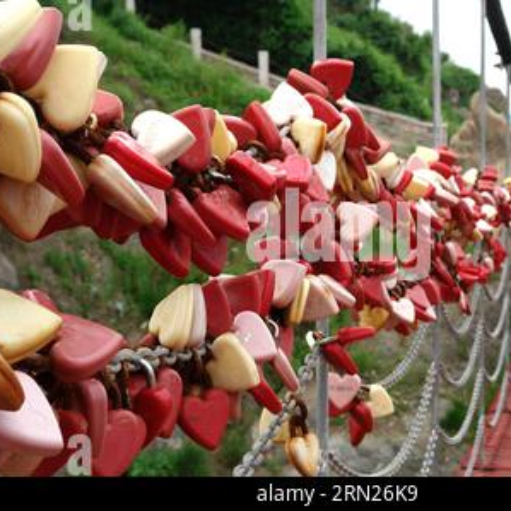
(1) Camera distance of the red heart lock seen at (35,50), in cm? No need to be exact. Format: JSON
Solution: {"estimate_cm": 108}
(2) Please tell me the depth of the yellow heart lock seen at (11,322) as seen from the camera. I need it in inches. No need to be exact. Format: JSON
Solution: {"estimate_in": 41}
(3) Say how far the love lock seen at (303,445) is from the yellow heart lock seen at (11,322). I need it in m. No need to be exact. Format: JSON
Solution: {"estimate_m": 0.59}
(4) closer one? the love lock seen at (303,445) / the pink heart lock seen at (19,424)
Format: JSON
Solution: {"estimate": "pink heart lock"}
